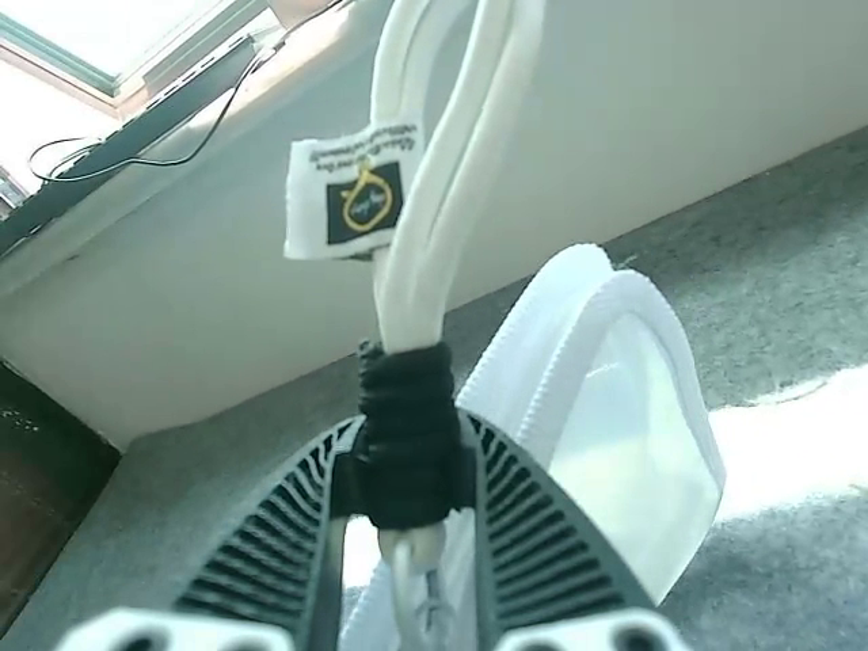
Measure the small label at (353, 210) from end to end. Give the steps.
Physical span ≈ 2.4 cm
Endpoints: (353, 136), (353, 257)
Span in pixels = 257 - 136 = 121 px
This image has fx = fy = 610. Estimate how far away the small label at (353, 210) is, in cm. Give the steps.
Distance = focal length * physical span / span in pixels = 610 * 2.4 / 121 = 12.1 cm
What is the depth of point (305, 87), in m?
0.548
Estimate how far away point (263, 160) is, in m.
0.624
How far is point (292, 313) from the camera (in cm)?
74.6
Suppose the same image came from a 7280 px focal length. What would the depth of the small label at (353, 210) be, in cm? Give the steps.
Distance = focal length * physical span / span in pixels = 7280 * 2.4 / 121 = 144.4 cm
